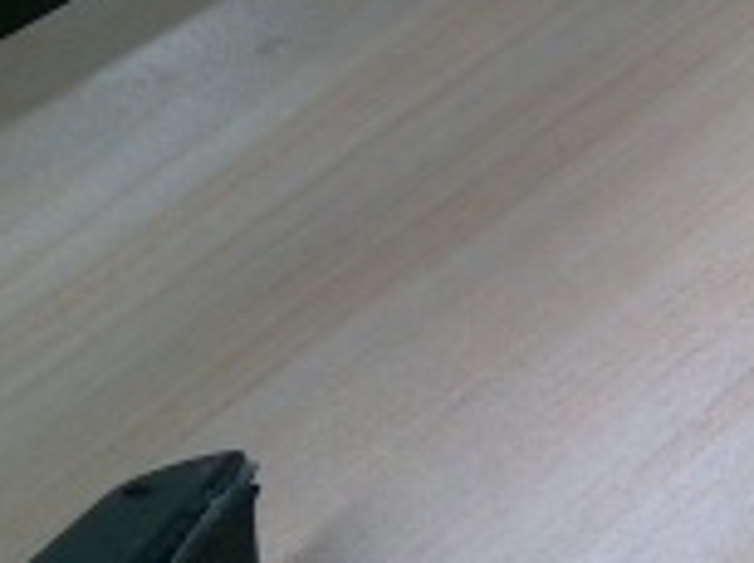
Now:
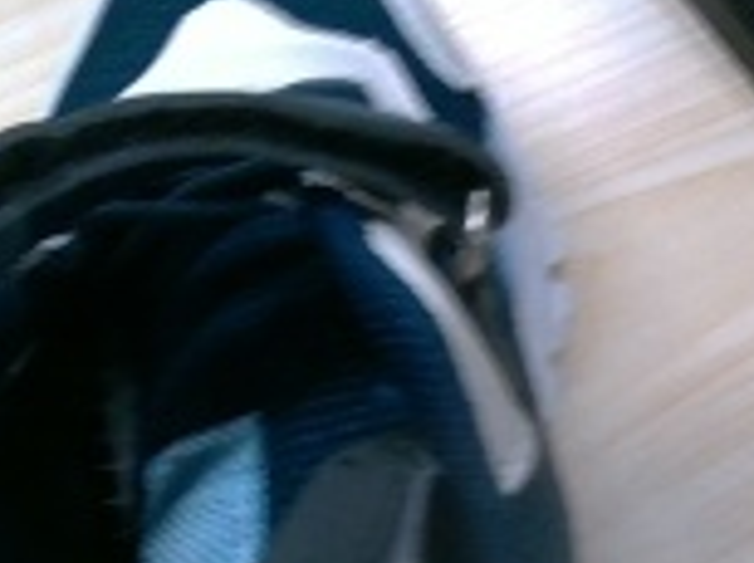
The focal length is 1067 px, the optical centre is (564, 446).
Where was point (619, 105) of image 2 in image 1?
out of view
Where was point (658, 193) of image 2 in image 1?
out of view
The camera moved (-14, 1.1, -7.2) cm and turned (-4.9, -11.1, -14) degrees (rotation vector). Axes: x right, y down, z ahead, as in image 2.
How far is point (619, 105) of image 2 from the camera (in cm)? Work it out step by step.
In image 1: out of view, so can't triangulate
Estimated depth ~ 21.6 cm
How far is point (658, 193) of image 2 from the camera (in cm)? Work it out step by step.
In image 1: out of view, so can't triangulate
Estimated depth ~ 20.7 cm
